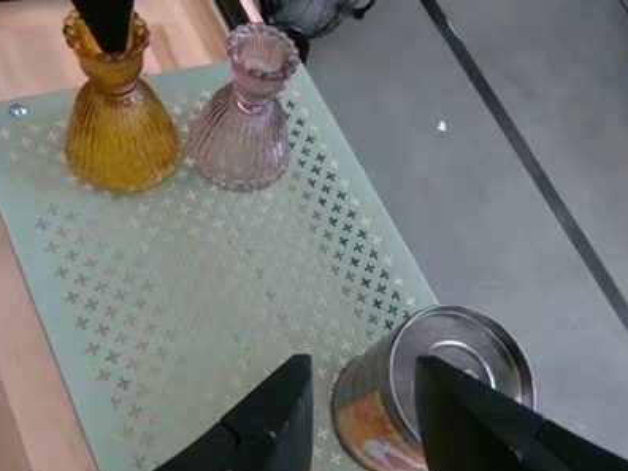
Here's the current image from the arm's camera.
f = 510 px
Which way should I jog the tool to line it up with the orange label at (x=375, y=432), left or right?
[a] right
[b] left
a
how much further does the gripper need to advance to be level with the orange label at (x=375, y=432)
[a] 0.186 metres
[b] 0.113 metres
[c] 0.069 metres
b
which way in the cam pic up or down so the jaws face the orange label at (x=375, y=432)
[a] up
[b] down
b
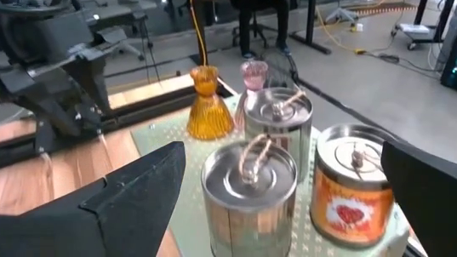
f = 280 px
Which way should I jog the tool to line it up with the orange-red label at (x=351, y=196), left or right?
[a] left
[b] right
b
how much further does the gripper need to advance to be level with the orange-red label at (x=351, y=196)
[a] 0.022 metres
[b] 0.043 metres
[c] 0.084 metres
c
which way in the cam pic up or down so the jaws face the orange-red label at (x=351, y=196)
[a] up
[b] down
b
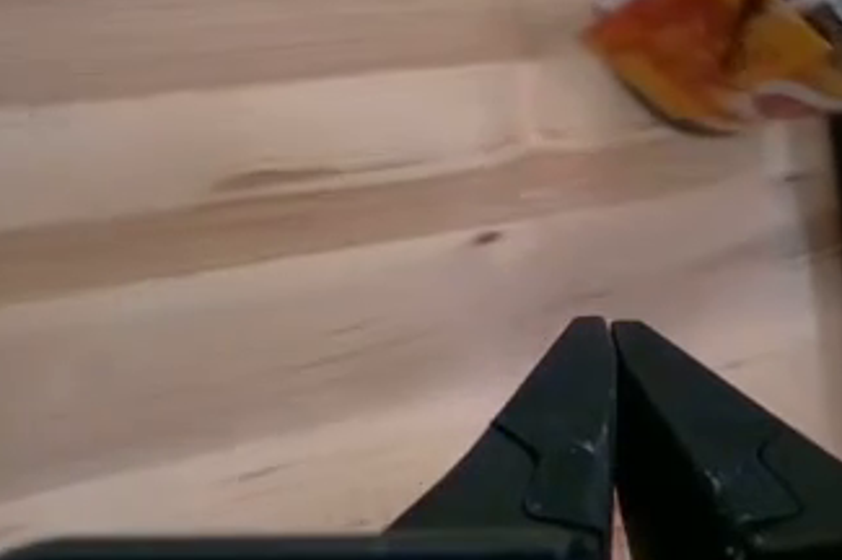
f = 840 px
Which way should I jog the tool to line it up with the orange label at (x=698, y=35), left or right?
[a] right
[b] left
a
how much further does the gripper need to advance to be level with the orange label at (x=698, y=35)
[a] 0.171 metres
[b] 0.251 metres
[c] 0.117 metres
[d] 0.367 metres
c
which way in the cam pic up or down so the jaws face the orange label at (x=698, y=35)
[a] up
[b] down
a
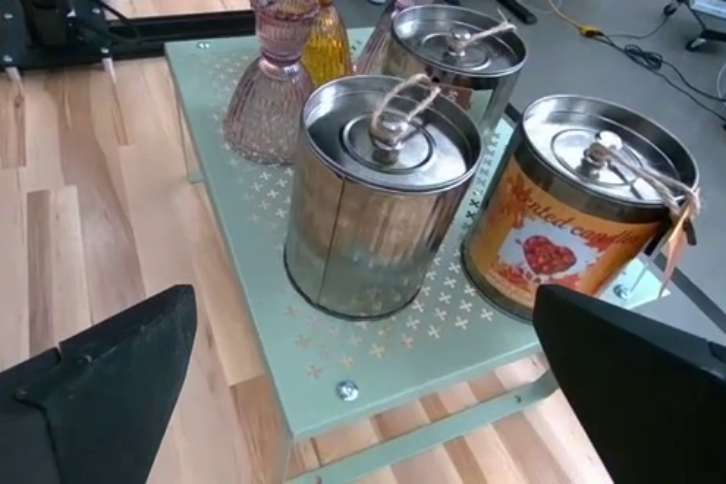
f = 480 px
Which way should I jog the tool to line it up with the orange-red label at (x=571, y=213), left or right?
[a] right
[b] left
a
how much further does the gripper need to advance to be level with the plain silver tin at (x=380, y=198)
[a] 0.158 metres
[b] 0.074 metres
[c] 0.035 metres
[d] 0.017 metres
b
